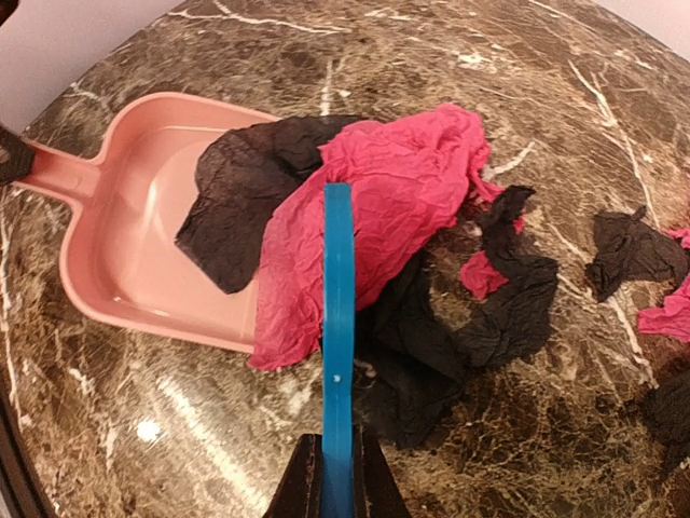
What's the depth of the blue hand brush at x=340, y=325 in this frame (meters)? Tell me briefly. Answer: About 0.089 metres from the camera.
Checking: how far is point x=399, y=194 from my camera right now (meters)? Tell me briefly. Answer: 0.175 metres, roughly.
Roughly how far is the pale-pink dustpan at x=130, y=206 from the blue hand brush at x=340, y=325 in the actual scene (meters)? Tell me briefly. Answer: Roughly 0.177 metres in a straight line.
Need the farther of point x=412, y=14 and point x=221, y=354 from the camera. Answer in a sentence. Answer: That would be point x=412, y=14.
